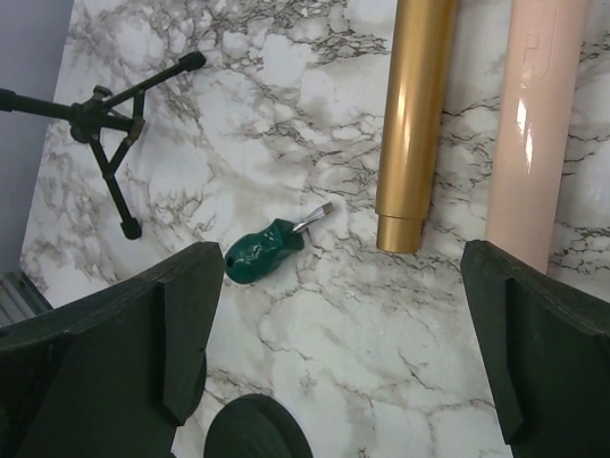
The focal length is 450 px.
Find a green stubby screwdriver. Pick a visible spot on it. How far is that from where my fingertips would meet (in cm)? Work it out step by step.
Where the fingertips would meet: pixel (341, 252), depth ≈ 14.9 cm
Green stubby screwdriver: pixel (257, 254), depth ≈ 31.2 cm
Ahead = object depth - fingertip depth = 31.2 - 14.9 = 16.3 cm
Right of the fingertips ≈ -6.6 cm
Down from the fingertips ≈ 2.3 cm
Total distance = √(ahead² + right² + down²) = √(16.3² + (-6.6)² + 2.3²) = 17.7 cm
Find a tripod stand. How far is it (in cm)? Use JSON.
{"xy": [88, 117], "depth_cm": 41.1}
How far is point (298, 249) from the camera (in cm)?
31.9
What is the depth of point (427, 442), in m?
0.257
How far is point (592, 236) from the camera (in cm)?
21.6
